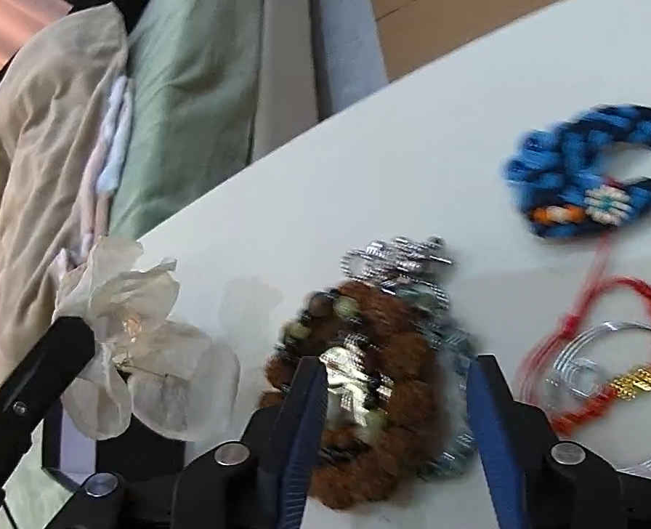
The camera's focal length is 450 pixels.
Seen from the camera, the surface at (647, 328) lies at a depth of 0.118 m.
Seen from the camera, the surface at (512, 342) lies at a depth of 0.149 m.
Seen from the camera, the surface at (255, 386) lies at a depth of 0.224 m.
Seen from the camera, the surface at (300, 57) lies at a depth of 0.859 m.
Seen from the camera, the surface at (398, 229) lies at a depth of 0.198 m.
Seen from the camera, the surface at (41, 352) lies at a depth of 0.127 m.
